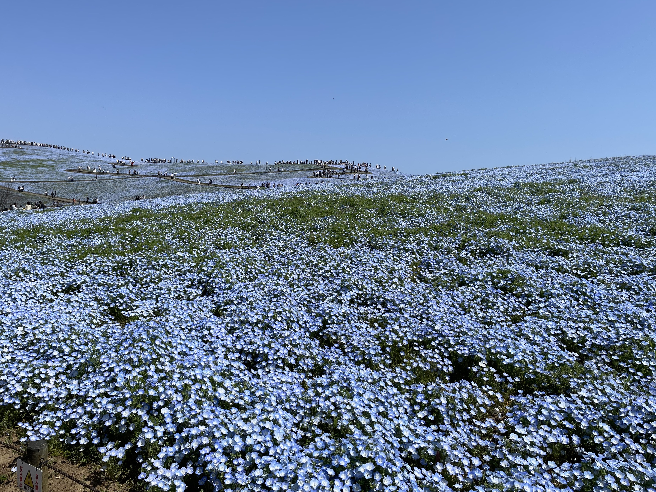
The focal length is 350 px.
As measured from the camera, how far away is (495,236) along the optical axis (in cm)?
1500

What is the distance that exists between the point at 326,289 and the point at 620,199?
2035cm

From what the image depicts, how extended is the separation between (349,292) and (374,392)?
171 inches

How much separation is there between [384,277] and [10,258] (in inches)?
528

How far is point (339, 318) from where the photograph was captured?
9.01 metres

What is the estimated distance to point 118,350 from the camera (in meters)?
7.04

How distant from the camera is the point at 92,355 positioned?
6.83 m

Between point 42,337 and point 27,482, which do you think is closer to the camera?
point 27,482

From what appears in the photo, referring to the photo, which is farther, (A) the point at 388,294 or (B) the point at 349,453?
(A) the point at 388,294

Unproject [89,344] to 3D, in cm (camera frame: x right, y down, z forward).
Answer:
(-487, 201, 722)

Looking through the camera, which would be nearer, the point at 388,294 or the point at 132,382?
the point at 132,382

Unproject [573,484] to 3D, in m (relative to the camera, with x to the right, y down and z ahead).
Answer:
(3.26, 3.16, 4.68)

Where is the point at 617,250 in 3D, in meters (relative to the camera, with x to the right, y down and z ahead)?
(10.63, 0.15, 12.95)

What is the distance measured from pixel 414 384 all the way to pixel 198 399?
151 inches

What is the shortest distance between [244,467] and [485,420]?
403 cm

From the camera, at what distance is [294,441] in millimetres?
5150

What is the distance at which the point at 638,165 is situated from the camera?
36.2m

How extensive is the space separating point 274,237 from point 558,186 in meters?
22.5

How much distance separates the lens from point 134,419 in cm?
545

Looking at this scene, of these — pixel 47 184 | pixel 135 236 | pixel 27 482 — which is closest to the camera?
pixel 27 482

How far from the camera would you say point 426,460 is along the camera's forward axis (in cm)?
507

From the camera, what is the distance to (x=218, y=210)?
21.9 m

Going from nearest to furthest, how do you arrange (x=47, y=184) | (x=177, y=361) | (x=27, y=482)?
(x=27, y=482)
(x=177, y=361)
(x=47, y=184)
